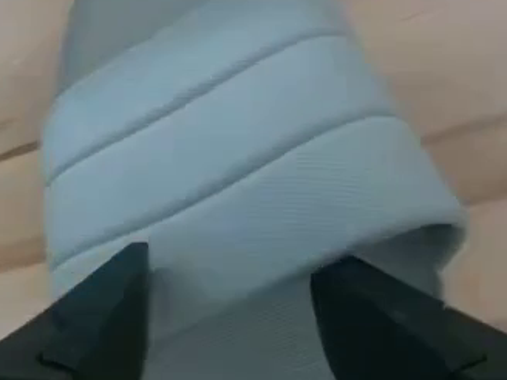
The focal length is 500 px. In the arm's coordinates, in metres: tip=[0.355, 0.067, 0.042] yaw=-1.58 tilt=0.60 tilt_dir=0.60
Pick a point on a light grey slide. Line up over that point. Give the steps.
Light grey slide: pixel (234, 155)
Going straight down, the gripper lands at: (242, 265)
Error right in the picture ≈ -0.001 m
Error up in the picture ≈ 0.024 m
Picture right, in the arm's axes = (cos(yaw), sin(yaw)) = (cos(-1.58), sin(-1.58)) = (-0.009, -1.000)
Picture up, in the arm's axes = (-sin(yaw), cos(yaw)) = (1.000, -0.009)
Move = error right × picture right + error up × picture up = -0.001 × (-0.009, -1.000) + 0.024 × (1.000, -0.009) = (0.024, 0.001) m
Goal = tip + move = (0.355, 0.067) + (0.024, 0.001) = (0.379, 0.068) m
Distance to move = √(0.024² + 0.001²) = 0.024 m
Already lined up (within 0.02 m)? 0.024 ≥ 0.02, so no
